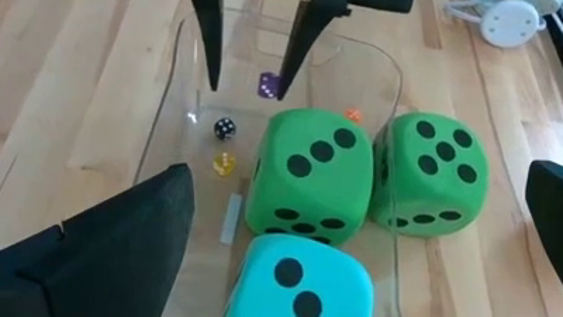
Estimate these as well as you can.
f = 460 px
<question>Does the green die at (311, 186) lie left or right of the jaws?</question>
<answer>left</answer>
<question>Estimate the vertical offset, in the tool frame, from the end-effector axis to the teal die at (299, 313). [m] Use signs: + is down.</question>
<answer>0.136</answer>
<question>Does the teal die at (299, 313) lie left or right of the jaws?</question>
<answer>left</answer>
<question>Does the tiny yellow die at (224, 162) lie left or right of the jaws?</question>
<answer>left</answer>
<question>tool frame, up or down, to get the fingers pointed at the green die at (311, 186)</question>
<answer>down</answer>
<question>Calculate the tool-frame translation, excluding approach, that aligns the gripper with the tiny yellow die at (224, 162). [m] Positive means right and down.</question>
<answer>-0.098, 0.117</answer>
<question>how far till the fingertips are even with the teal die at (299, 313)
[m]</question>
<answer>0.103</answer>
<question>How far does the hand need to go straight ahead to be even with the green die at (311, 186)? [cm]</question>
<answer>16.9</answer>
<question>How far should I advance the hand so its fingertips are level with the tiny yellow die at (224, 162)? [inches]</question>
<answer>9.8</answer>
